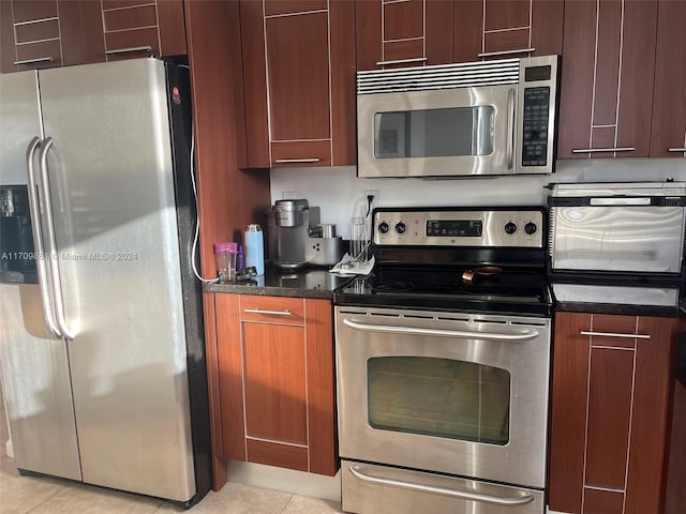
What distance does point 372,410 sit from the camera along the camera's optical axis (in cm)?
194

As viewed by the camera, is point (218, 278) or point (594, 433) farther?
point (218, 278)

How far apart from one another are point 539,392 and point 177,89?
1696 mm

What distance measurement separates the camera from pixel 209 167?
208 centimetres

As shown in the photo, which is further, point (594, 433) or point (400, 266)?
point (400, 266)

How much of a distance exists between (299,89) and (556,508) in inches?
74.5

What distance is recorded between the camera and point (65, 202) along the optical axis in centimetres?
200

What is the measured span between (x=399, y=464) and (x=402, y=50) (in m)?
1.61

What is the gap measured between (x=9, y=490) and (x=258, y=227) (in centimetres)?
161

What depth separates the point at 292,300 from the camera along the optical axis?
6.48ft

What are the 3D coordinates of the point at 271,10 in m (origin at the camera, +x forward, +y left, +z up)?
(2.18, 0.30, 1.05)

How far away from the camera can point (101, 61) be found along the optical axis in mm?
2127

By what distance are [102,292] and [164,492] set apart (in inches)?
33.7

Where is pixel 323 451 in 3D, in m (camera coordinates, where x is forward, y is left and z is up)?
(2.04, 0.08, -0.77)

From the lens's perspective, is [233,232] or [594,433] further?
[233,232]

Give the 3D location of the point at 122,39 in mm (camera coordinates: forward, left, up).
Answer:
(2088, 899, 890)

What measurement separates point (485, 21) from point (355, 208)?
0.98 metres

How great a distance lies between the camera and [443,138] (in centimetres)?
200

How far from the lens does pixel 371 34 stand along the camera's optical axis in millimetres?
2076

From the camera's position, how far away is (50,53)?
2.19m

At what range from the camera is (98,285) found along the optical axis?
2027 millimetres
